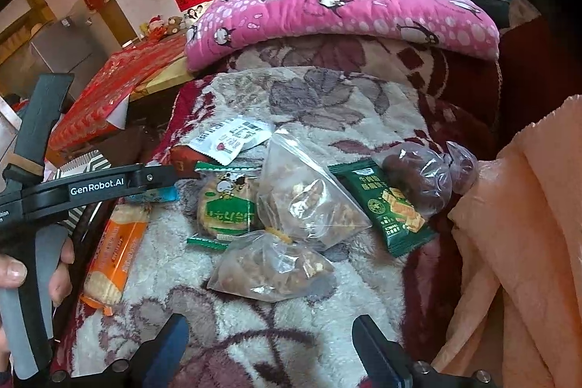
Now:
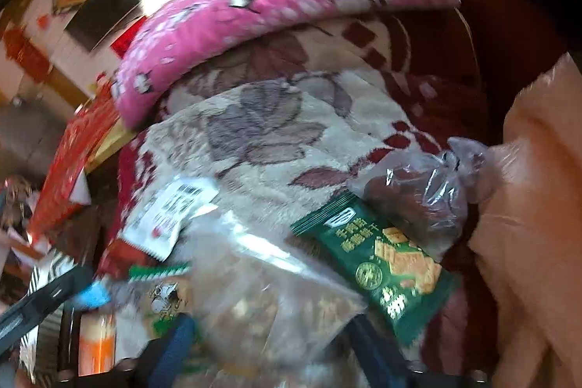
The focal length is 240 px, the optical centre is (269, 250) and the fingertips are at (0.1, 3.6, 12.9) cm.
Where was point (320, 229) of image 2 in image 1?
[349, 173]
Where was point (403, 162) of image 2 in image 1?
[414, 149]
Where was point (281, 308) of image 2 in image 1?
[323, 197]
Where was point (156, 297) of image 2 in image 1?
[224, 179]
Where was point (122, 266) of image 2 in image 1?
[181, 164]
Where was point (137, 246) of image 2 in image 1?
[202, 152]
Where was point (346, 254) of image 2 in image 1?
[363, 191]
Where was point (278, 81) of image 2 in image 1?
[338, 73]
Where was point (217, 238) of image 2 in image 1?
[288, 149]
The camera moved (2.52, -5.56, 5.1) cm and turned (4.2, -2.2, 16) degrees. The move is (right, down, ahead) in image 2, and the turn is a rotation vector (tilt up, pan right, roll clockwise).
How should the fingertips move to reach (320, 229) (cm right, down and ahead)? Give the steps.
Same point in image 1: (349, 173)
Lens distortion: too large to triangulate
Estimated depth: about 13.9 cm
Right of the camera = (x - centre x) * depth / focal length = (320 - 269) * 13.9 / 240 = 3.0 cm
Down from the camera = (y - centre y) * depth / focal length = (229 - 250) * 13.9 / 240 = -1.2 cm
Offset = (right, down, depth) - fingertips = (3.0, -1.2, 13.9) - (0.1, 3.6, 12.9) = (2.9, -4.8, 1.0) cm
Would the fingertips close on that exact spot? no
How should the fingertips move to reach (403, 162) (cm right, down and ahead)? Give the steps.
Same point in image 1: (414, 149)
Lens distortion: too large to triangulate
Estimated depth: about 11.8 cm
Right of the camera: about 7.8 cm
Down from the camera: about -5.2 cm
Offset = (right, down, depth) - fingertips = (7.8, -5.2, 11.8) - (0.1, 3.6, 12.9) = (7.7, -8.8, -1.1) cm
Would the fingertips close on that exact spot? no
